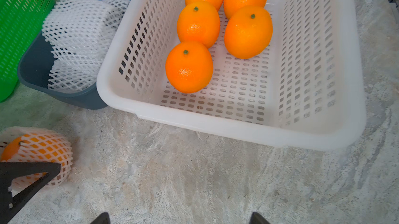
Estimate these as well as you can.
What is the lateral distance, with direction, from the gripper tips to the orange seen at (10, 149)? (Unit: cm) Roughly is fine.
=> 24 cm to the left to line up with the orange seen at (10, 149).
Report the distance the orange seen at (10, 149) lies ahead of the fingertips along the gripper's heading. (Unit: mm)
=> Still 125 mm.
